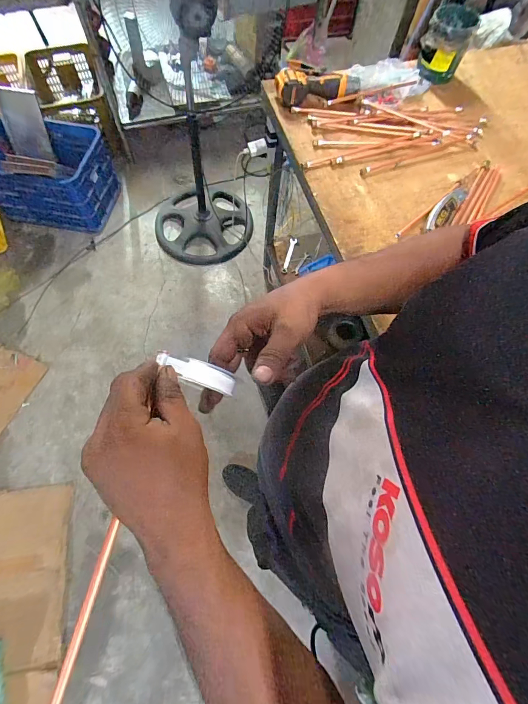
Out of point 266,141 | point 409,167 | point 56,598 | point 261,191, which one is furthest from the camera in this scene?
point 261,191

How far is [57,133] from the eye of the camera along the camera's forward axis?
1.418 meters

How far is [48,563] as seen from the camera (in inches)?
45.59

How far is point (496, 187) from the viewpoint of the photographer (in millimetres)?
764

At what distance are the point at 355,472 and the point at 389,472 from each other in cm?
2.8

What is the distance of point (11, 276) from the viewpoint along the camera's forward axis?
1.481m

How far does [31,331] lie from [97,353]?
1.027 feet

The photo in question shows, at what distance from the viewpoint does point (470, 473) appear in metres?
0.295

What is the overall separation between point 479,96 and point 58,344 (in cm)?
166.1

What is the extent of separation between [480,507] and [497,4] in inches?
71.18

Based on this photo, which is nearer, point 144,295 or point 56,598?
point 56,598

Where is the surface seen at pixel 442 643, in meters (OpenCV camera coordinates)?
(0.073, 0.118, 0.156)

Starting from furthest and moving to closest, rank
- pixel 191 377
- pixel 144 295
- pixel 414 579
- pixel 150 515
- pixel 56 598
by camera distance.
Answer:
pixel 144 295, pixel 56 598, pixel 191 377, pixel 150 515, pixel 414 579

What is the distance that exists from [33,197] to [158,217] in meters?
0.547

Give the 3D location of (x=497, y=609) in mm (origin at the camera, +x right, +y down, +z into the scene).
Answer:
(139, 152, 228)

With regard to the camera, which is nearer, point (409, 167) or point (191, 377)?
point (191, 377)

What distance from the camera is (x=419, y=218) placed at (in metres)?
0.735

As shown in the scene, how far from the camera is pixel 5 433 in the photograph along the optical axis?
4.158ft

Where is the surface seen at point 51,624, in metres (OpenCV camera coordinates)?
(-0.662, 0.830, 1.106)

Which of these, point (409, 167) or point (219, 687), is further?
point (409, 167)

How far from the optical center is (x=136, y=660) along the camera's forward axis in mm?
1126

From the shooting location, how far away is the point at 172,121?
1.696 meters

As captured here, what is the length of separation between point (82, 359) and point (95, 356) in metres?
0.055
